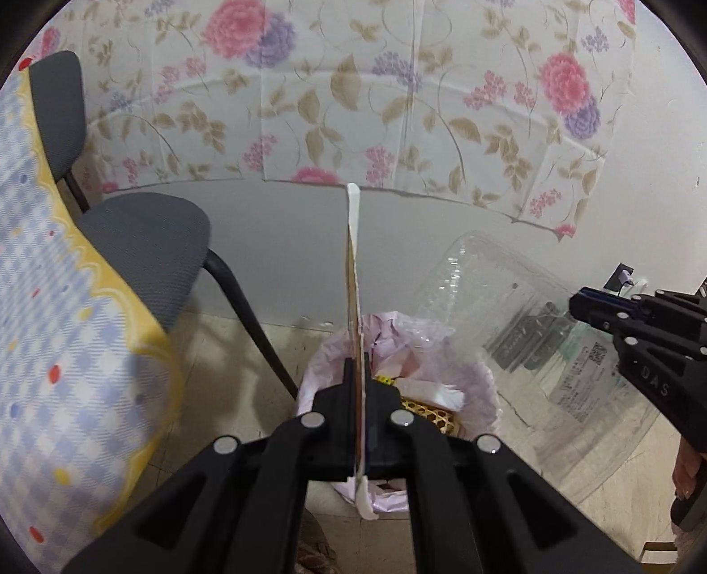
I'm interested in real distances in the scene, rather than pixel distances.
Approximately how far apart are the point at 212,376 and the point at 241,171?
18.93 inches

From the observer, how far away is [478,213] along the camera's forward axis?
0.444 meters

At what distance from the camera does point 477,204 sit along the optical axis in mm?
431

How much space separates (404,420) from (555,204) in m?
0.530

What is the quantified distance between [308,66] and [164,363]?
40.0 centimetres

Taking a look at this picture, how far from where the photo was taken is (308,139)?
1.241 ft

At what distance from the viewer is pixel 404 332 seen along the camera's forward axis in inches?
15.77

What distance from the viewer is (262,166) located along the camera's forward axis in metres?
0.413

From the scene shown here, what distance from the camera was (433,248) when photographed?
0.505m

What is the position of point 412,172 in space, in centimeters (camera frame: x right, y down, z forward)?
(9.3, -18.3, 40.5)

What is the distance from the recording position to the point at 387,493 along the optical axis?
0.245 metres

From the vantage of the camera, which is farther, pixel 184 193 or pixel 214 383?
pixel 214 383

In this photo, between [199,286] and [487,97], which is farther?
[199,286]

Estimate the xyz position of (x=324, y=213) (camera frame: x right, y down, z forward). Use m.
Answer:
(-0.051, -0.129, 0.471)

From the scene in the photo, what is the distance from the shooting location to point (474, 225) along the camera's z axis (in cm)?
46.1

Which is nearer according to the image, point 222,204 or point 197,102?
point 197,102

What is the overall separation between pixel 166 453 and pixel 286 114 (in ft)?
2.375

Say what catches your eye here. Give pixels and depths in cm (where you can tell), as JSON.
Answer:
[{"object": "pale pink bag", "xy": [472, 377], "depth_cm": 37.3}, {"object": "floral cloth", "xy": [356, 87], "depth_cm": 31.6}, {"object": "checked tablecloth", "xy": [47, 310]}, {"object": "grey chair", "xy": [145, 248], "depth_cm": 19.9}]
